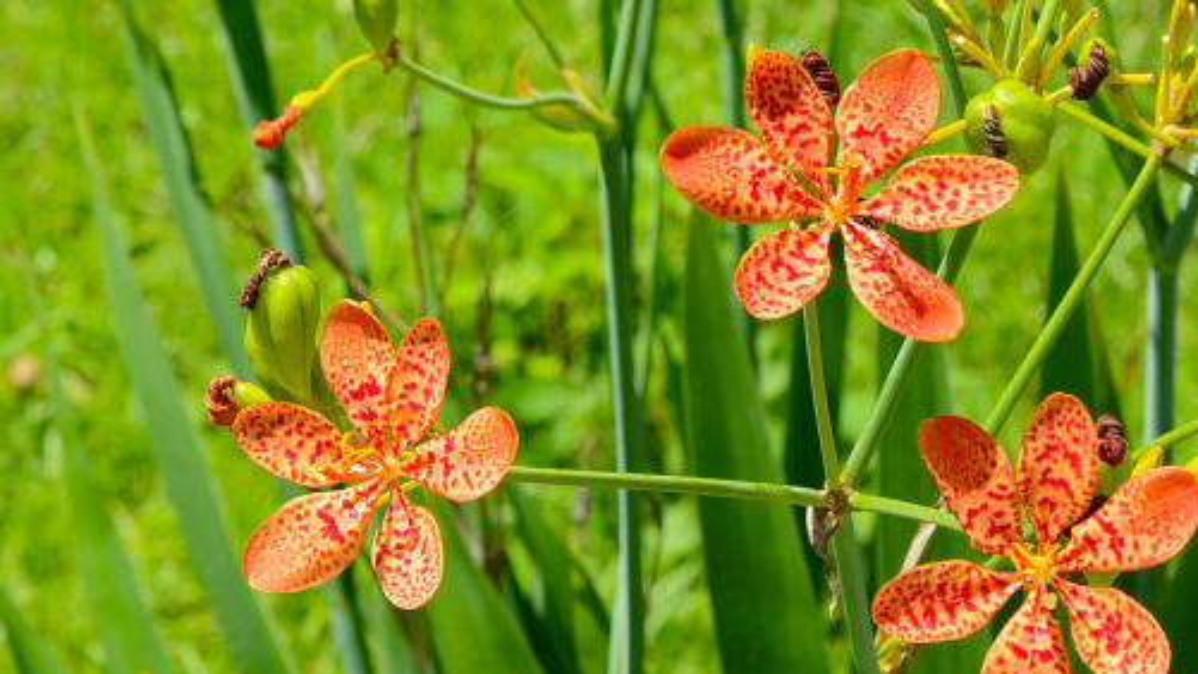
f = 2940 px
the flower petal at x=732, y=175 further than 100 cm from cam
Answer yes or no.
No

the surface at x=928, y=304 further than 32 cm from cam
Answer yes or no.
Yes

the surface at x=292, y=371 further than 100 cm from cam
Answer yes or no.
No

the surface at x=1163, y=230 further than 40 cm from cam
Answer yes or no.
Yes

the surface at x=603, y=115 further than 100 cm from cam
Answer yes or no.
No

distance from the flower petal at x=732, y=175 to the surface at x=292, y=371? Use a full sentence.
The real-world distance between the flower petal at x=732, y=175 and the surface at x=292, y=371 is approximately 0.083 m.

